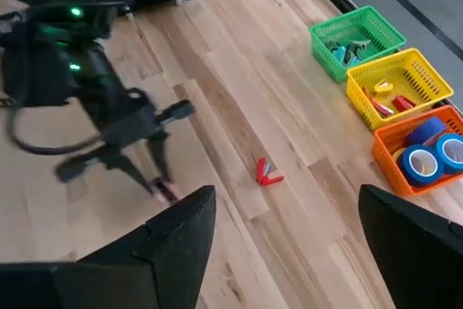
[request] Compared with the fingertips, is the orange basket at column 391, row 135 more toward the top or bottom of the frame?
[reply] The orange basket at column 391, row 135 is closer to the top edge than the fingertips.
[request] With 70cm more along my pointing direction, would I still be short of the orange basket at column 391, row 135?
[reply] no
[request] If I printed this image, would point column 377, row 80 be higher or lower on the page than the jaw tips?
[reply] Point column 377, row 80 is higher in the image.
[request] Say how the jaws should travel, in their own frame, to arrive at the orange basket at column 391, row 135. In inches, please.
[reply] Go 7.7in right, 3.8in down and 14.2in forward.
